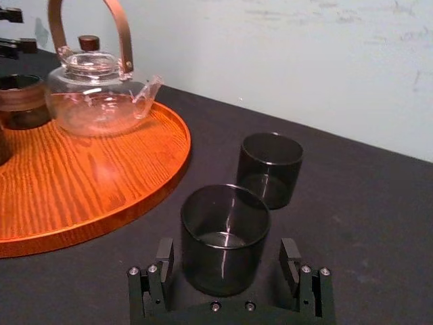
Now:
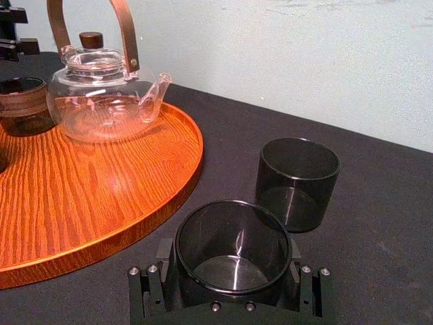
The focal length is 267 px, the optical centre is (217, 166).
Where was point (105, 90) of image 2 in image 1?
[101, 88]
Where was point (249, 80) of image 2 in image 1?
[229, 82]
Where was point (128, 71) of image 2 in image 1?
[124, 72]
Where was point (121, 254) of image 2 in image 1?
[126, 227]
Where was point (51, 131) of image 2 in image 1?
[47, 125]
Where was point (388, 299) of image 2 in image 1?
[337, 254]
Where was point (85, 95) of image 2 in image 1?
[83, 93]
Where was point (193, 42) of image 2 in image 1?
[177, 46]
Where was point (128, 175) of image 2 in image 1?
[124, 164]
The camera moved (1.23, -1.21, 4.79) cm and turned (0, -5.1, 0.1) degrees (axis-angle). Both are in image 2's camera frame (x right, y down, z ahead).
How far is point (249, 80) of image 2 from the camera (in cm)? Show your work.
Match in image 1: (229, 82)
Lens distortion: small
With the camera's turn undone = (229, 82) rotated by (0, 5.1, -0.1) degrees = (253, 81)
Parallax in x = 253 - 249 = 4 px, too small to triangulate
Estimated depth ≈ 46.4 cm
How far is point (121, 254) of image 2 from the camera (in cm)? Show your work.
Match in image 1: (126, 227)
Lens distortion: small
With the camera's turn undone = (126, 227) rotated by (0, 5.1, -0.1) degrees = (152, 226)
Parallax in x = 152 - 121 = 31 px
Pixels from centre = 152 - 217 = -65 px
Depth = (focal length · move right - pixels from centre · move ahead) / parallax = (267 · 1.23 - (-65) · 4.79) / 31 = (328.41 - (-311.35)) / 31 = 639.76 / 31 = 20.6 cm
